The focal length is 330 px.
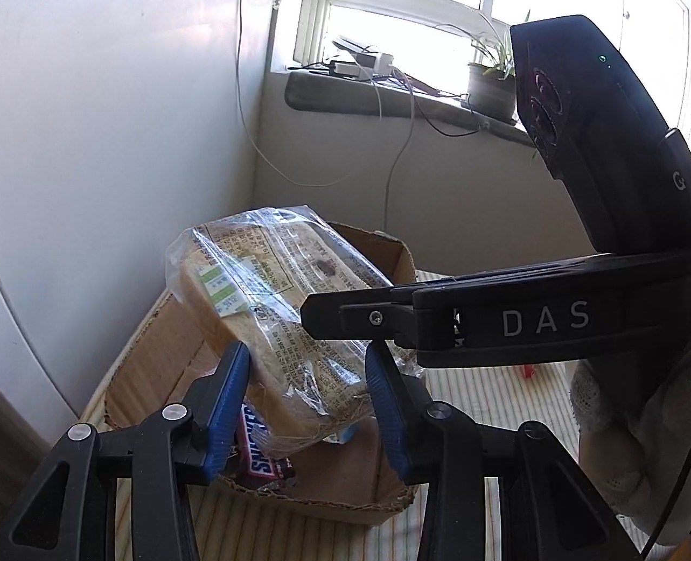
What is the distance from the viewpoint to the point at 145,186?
255 millimetres

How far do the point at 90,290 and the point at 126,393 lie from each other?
0.321 ft

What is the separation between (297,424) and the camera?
0.110 meters

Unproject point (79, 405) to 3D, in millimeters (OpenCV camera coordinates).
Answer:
(-203, 103, 183)

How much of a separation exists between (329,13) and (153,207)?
1295 mm

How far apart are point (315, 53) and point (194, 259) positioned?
4.344 ft

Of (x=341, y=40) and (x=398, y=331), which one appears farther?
(x=341, y=40)

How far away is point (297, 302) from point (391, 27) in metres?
1.452

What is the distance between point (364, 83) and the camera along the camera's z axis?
580 millimetres

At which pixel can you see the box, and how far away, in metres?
[342, 508], 0.123 metres

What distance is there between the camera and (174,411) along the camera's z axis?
72mm

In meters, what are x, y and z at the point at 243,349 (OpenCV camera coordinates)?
(-0.035, 0.024, 0.110)

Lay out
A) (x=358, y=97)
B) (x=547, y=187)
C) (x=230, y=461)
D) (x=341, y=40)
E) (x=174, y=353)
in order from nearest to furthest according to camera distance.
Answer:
(x=230, y=461)
(x=174, y=353)
(x=358, y=97)
(x=547, y=187)
(x=341, y=40)

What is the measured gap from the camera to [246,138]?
1.816ft

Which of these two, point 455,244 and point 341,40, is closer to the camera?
point 455,244

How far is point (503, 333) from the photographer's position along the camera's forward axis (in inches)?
2.65

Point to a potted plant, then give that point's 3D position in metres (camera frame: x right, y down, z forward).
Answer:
[490, 83], at (0.337, -0.428, 0.593)

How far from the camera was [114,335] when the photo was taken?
238 mm

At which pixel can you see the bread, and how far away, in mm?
(272, 304), 133 mm

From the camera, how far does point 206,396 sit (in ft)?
0.272
